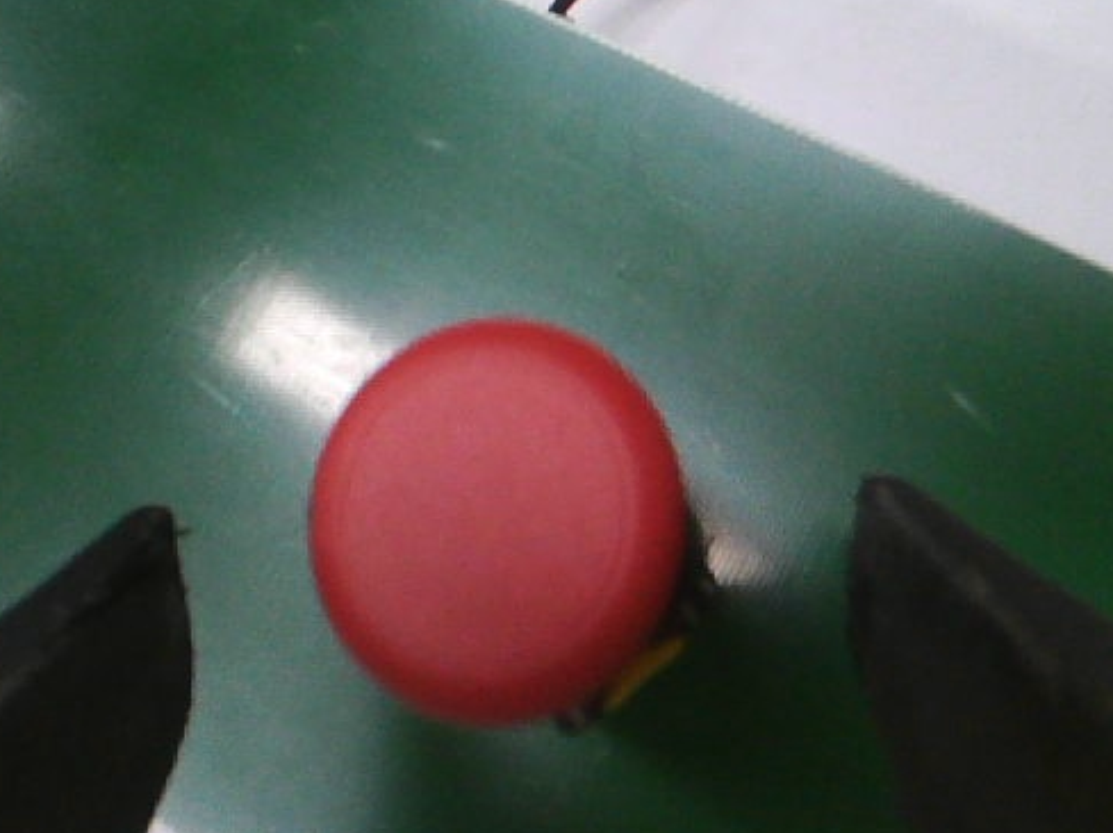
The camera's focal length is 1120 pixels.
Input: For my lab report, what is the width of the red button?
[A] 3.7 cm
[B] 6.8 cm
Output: A
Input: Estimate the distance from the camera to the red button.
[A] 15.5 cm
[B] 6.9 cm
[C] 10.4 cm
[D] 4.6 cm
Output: C
